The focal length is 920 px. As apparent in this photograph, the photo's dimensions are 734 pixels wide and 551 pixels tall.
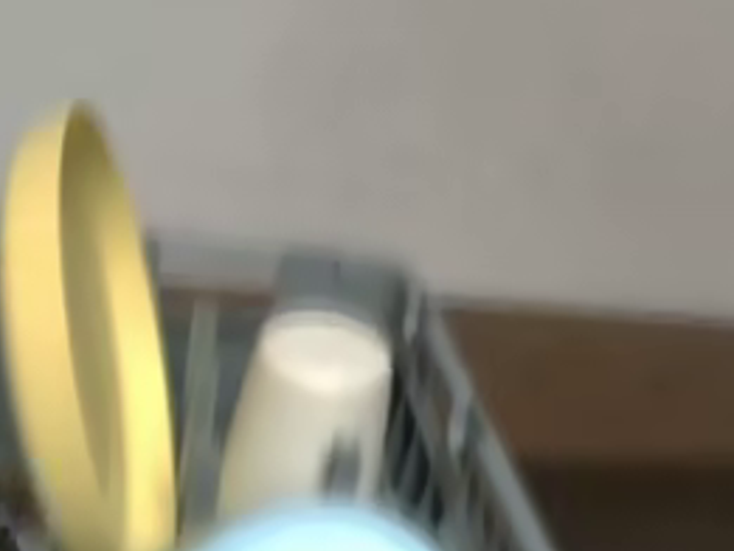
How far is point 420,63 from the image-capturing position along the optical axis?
0.618m

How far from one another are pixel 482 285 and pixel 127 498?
1.291 feet

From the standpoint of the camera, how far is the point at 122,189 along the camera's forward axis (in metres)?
0.411

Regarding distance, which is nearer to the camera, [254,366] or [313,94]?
[254,366]

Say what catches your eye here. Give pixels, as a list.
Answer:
- plate (85, 347)

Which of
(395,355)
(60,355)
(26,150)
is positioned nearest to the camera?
(60,355)

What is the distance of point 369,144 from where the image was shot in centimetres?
63.8

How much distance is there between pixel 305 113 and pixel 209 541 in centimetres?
39.6

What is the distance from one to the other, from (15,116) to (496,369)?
1.146ft

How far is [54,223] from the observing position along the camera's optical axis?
0.277 metres

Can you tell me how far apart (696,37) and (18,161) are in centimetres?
51.3

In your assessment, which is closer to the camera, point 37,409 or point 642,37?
point 37,409

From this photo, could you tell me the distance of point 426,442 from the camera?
42.0 centimetres

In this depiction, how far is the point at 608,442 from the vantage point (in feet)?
1.820

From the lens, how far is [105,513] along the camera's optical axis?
27.4 centimetres

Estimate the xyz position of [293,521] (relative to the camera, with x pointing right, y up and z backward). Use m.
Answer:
(-0.021, -0.072, -0.274)

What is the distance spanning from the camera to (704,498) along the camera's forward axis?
516 millimetres

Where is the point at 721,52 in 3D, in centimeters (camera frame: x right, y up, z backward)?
(26.3, 16.6, -65.4)
